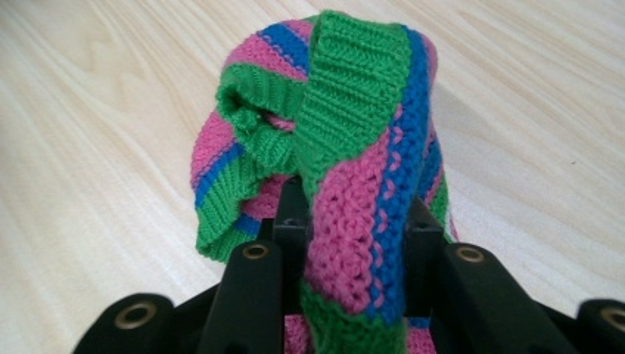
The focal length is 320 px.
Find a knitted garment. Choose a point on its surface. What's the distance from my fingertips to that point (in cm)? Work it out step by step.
Where the fingertips would meet: at (337, 195), depth ~ 11.2 cm
Knitted garment: at (320, 117), depth ~ 8.4 cm
Forward = object depth - fingertip depth = 8.4 - 11.2 = -2.8 cm
Right of the fingertips ~ -0.7 cm
Down from the fingertips ~ -2.2 cm
Straight-line distance = sqrt(forward**2 + right**2 + down**2) = sqrt((-2.8)**2 + (-0.7)**2 + (-2.2)**2) = 3.6 cm
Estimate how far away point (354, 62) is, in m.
0.081
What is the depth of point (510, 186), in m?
0.160
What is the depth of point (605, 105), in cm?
16.5
